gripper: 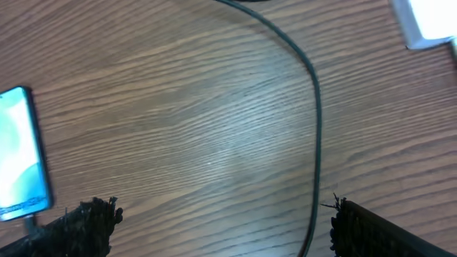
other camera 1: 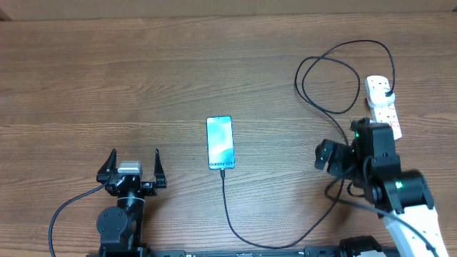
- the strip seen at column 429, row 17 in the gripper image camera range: 19.0 centimetres.
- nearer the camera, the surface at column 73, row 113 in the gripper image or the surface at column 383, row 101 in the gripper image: The surface at column 383, row 101 in the gripper image.
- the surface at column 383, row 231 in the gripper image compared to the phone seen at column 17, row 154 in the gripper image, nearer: The surface at column 383, row 231 in the gripper image.
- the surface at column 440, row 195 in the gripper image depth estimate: 20.4 centimetres.
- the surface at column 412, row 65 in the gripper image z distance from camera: 21.3 centimetres.
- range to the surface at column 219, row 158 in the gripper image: 24.4 centimetres.
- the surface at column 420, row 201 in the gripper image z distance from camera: 20.7 centimetres.
